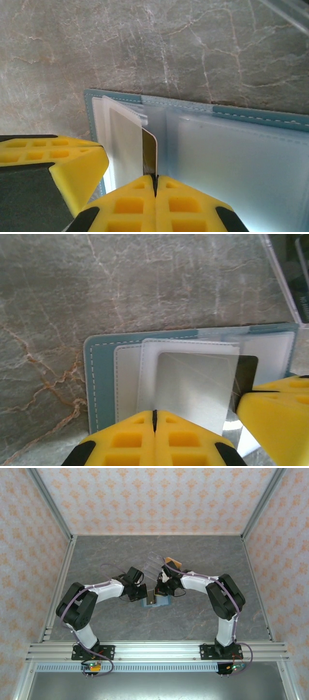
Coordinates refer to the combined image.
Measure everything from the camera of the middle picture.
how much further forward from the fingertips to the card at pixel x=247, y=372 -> Roughly 2.0 cm ahead of the tips.
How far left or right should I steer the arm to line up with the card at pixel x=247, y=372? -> 5.1 cm right or so.
